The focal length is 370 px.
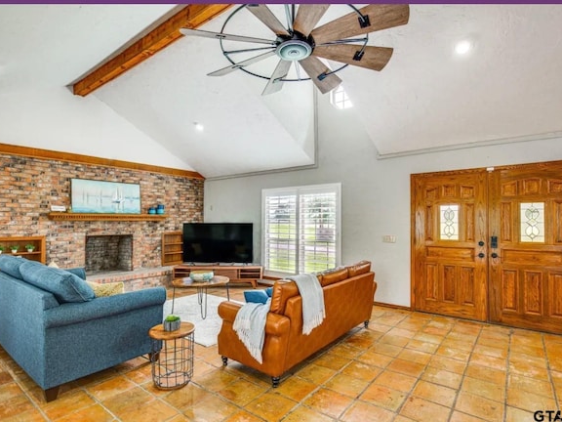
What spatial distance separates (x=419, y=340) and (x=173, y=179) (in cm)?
594

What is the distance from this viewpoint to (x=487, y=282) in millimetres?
5070

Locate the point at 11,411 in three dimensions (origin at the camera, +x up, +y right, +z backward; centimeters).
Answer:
(-159, -214, -291)

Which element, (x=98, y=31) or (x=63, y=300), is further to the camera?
(x=98, y=31)

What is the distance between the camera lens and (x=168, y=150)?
25.9 feet

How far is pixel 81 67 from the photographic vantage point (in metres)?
5.18

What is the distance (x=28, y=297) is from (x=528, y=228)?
5690 millimetres

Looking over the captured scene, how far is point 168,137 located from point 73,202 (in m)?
2.12

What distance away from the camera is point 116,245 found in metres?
7.54

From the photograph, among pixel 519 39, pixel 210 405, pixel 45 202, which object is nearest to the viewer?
pixel 210 405

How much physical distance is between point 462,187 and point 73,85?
6.52 m

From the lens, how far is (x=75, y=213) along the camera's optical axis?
633 centimetres

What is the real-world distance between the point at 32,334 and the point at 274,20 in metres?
3.22

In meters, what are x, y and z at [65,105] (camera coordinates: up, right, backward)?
(1.83, -3.72, -6.33)

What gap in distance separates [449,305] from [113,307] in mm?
4496

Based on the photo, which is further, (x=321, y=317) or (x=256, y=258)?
(x=256, y=258)

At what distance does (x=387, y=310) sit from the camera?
571cm

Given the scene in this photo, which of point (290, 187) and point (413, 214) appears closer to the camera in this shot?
point (413, 214)

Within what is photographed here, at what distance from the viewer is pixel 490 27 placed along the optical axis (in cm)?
355

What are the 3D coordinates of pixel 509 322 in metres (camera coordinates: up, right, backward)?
(-1.50, 3.07, -4.89)

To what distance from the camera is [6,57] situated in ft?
13.0

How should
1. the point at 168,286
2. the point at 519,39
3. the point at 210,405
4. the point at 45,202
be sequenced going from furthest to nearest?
the point at 168,286 > the point at 45,202 > the point at 519,39 > the point at 210,405

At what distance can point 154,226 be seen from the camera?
7687 mm
